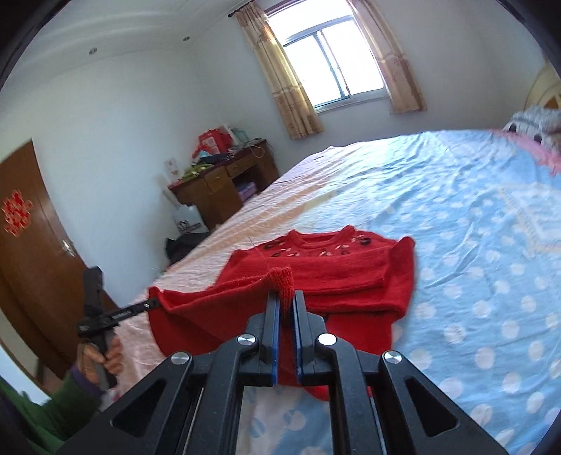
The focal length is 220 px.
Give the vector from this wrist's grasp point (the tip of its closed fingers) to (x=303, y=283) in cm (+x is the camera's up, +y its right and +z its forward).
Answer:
(-3.4, 3.3, 22.2)

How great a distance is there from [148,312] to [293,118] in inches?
88.77

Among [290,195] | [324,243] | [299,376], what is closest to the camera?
[299,376]

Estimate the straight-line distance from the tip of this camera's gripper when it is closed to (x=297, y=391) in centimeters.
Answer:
16.8

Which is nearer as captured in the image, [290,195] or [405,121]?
[290,195]

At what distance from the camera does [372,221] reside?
1.460ft

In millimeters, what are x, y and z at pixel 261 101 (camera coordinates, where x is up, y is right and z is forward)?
(1621, -250, 2114)

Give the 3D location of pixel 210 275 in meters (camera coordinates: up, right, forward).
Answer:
(-0.087, -0.178, 0.506)

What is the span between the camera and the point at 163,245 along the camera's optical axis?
1909 mm

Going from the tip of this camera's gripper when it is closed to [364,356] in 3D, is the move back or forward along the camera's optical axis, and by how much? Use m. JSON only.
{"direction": "back", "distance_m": 0.060}

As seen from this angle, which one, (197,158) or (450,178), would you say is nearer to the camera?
(450,178)

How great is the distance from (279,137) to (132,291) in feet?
7.494

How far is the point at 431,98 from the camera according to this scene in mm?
1273

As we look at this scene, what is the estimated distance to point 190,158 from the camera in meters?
2.150

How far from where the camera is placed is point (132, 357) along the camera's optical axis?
35.2cm

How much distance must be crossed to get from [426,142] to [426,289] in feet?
3.124

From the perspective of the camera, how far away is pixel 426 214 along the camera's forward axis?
0.394 metres

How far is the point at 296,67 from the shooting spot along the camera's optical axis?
5.777 feet

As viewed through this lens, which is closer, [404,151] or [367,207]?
[367,207]

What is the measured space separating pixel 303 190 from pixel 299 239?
1.044 feet

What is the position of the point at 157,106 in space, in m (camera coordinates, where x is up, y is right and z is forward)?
(1.492, -1.381, 1.739)

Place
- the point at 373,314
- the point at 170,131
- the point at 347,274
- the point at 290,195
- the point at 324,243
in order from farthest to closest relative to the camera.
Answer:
the point at 170,131 → the point at 290,195 → the point at 324,243 → the point at 347,274 → the point at 373,314

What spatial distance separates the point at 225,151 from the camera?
7.439 ft

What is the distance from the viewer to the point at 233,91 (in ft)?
7.052

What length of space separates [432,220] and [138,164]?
2.265m

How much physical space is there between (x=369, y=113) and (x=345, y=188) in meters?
1.662

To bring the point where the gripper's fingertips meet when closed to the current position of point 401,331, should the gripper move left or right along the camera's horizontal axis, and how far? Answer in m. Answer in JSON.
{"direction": "right", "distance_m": 0.149}
